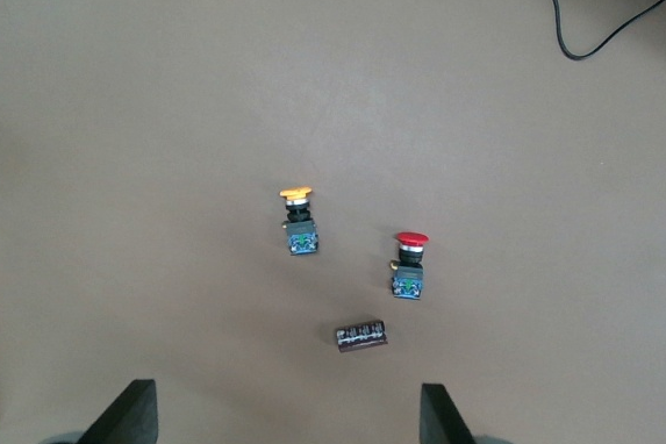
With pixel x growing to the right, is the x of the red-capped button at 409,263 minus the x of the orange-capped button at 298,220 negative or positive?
Positive

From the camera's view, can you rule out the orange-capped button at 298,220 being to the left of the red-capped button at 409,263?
No

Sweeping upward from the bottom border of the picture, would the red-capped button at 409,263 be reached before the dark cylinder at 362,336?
No

